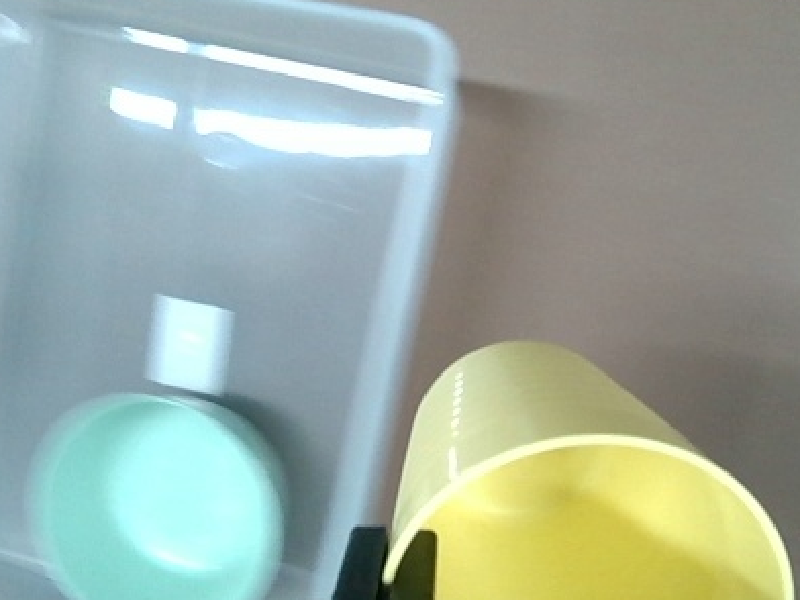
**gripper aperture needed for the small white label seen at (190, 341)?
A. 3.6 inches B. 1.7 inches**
B

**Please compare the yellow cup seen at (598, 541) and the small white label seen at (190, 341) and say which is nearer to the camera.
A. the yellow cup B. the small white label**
A

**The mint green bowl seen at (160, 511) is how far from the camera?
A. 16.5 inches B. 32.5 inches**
A

